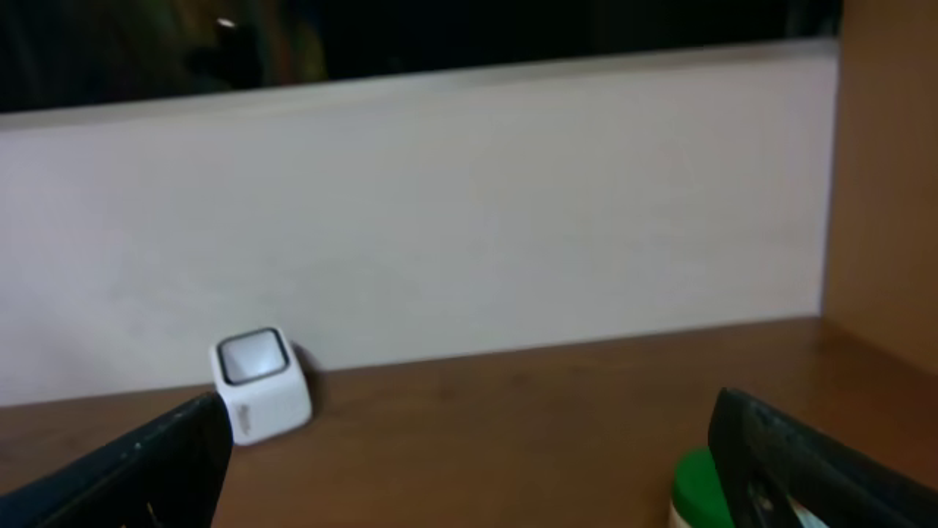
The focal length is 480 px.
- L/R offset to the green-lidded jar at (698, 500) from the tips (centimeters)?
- right: 14 cm
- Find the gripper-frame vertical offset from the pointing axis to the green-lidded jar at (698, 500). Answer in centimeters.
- down: 18 cm
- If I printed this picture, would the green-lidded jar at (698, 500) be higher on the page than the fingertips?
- no
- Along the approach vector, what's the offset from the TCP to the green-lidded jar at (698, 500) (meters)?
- 0.13 m
